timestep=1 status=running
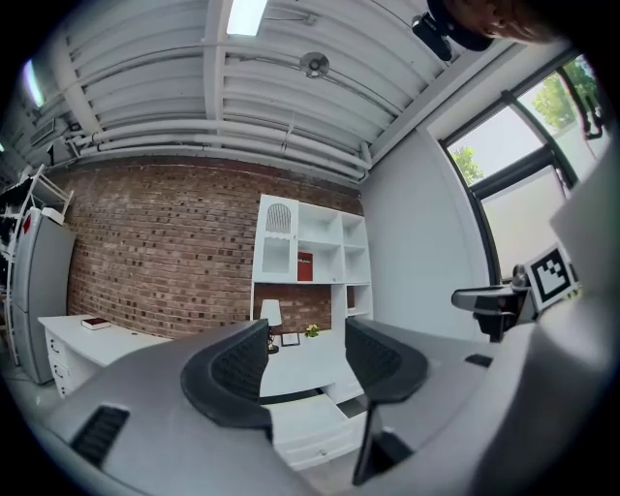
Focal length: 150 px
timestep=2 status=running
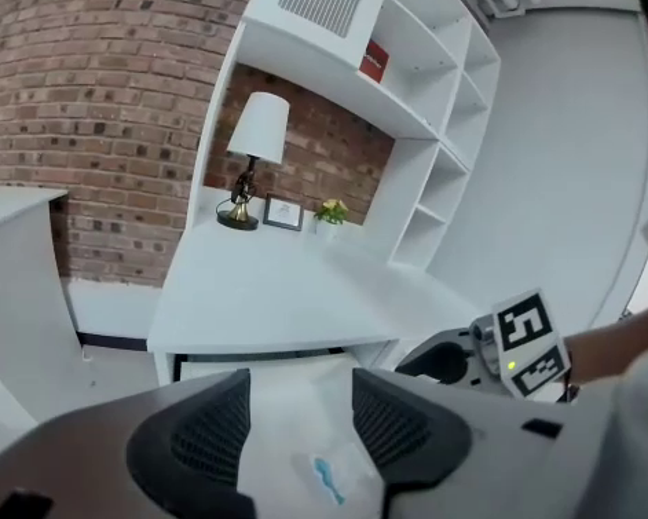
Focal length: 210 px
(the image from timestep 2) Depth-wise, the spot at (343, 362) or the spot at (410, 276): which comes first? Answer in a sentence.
Checking the spot at (343, 362) against the spot at (410, 276), the one with less depth is the spot at (343, 362).
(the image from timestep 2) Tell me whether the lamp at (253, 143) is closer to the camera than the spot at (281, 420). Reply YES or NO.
NO
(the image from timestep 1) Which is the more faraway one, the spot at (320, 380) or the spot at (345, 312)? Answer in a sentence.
Of the spot at (320, 380) and the spot at (345, 312), the more distant from the viewpoint is the spot at (345, 312).
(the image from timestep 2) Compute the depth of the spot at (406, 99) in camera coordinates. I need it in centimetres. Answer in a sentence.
The depth of the spot at (406, 99) is 76.7 cm.
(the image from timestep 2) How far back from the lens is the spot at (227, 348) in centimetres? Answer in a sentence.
The camera sees the spot at (227, 348) at a depth of 20.5 cm.
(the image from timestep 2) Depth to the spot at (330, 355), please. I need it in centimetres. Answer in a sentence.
The spot at (330, 355) lies at roughly 41.8 cm from the camera.
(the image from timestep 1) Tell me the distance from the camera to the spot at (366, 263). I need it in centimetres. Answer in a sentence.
The scene depth at the spot at (366, 263) is 131.3 cm.
